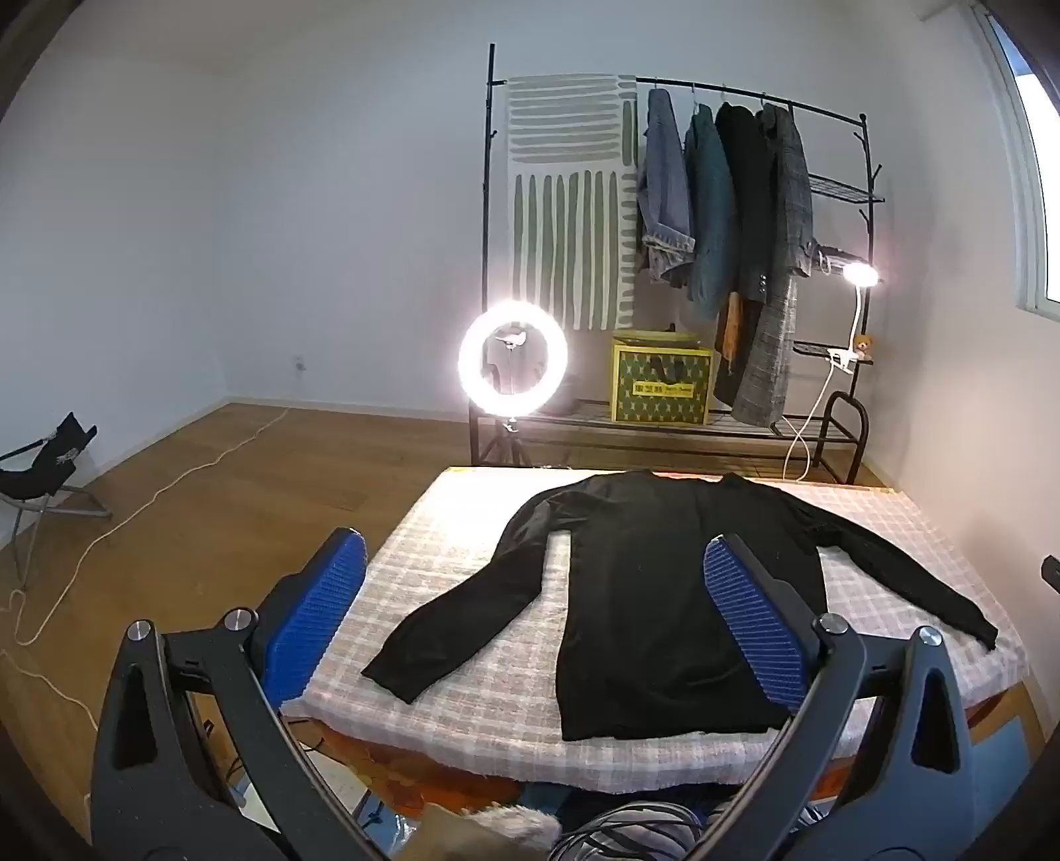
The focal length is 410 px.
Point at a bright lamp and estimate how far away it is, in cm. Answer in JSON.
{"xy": [487, 399], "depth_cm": 90.2}
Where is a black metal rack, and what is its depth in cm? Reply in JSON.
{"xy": [829, 432], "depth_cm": 138.7}
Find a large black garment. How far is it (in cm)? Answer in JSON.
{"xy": [649, 661], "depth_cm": 42.6}
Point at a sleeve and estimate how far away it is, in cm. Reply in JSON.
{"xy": [443, 632], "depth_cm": 50.1}
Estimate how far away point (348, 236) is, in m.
1.622
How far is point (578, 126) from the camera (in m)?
1.034
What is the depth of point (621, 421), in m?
1.368
